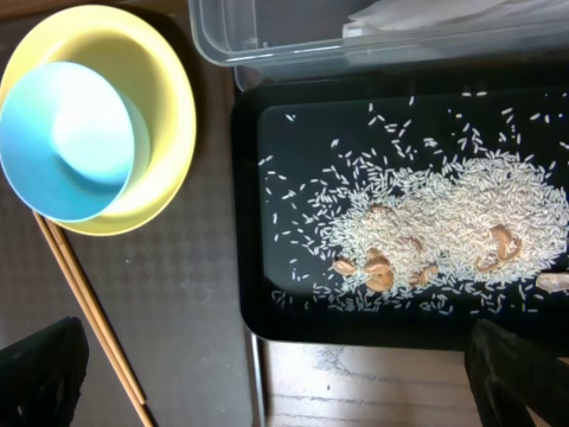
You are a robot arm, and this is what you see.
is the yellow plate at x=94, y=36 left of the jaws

yes

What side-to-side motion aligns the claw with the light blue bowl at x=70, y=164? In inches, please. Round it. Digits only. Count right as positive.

-7

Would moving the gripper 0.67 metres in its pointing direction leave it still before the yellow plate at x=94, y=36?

no

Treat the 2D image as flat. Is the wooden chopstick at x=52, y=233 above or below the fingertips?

above

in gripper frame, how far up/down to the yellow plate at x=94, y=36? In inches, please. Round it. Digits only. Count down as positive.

-3

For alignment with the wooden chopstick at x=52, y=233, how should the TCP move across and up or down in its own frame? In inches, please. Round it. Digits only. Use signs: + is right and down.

[-8, 4]

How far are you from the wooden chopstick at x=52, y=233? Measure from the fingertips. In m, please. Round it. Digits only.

0.33

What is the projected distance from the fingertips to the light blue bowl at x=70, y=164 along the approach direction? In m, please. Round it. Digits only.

0.26

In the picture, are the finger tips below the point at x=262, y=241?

yes

